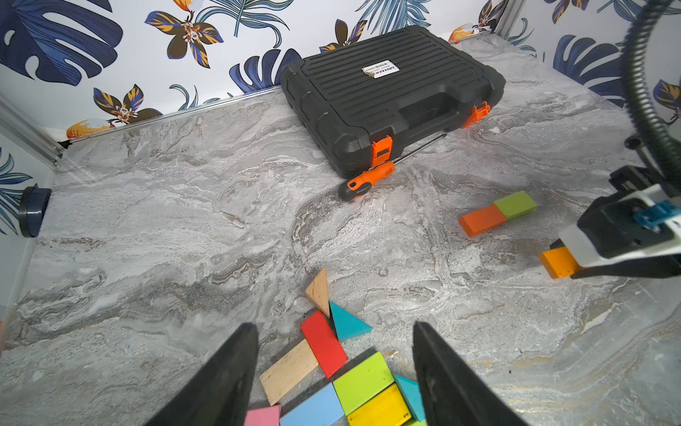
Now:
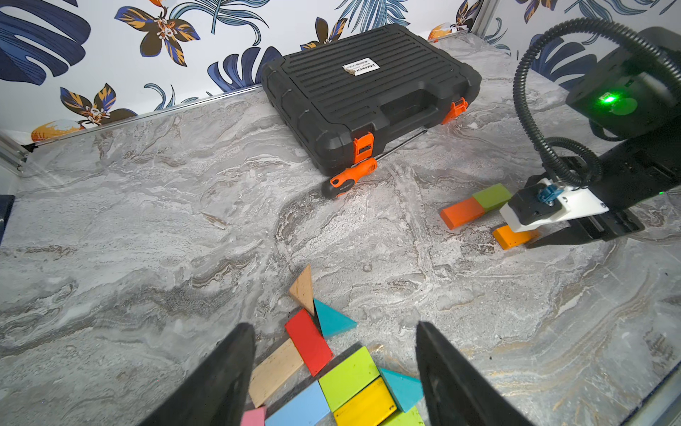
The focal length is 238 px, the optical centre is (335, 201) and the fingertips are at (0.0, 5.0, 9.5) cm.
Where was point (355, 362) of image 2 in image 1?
[369, 367]
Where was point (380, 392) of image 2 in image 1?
[394, 399]
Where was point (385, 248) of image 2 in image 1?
[401, 253]
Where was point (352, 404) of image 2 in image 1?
[366, 409]
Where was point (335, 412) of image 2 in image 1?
[349, 415]
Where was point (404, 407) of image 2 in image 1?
[419, 416]
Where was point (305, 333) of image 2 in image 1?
[320, 335]
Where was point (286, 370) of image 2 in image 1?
[301, 370]
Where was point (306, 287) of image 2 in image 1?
[322, 289]
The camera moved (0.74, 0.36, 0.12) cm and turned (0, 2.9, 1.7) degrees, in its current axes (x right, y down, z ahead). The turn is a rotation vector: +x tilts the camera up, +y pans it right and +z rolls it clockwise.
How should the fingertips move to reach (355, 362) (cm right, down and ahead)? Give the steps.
In image 1: (369, 367)
Lens distortion: small
Corrected for the turn = (369, 367) rotated by (0, -2.9, -1.7) degrees = (362, 365)
Parallax in x = 362 - 355 = 7 px, too small to triangulate
Depth by eye ≈ 26.1 cm
Right of the camera ≈ 2.2 cm
Down from the camera ≈ 16.6 cm
Offset = (right, down, depth) - fingertips = (2.2, 16.6, 26.1) - (0.0, 5.0, 9.5) = (2.2, 11.6, 16.6) cm
Would the fingertips close on that exact spot? no
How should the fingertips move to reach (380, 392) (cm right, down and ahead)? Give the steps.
In image 1: (394, 399)
Lens distortion: small
Corrected for the turn = (394, 399) rotated by (0, -2.9, -1.7) degrees = (387, 395)
Parallax in x = 387 - 380 = 7 px, too small to triangulate
Depth by eye ≈ 24.9 cm
Right of the camera ≈ 4.7 cm
Down from the camera ≈ 18.8 cm
Offset = (right, down, depth) - fingertips = (4.7, 18.8, 24.9) - (0.0, 5.0, 9.5) = (4.7, 13.8, 15.4) cm
Would the fingertips close on that exact spot? no
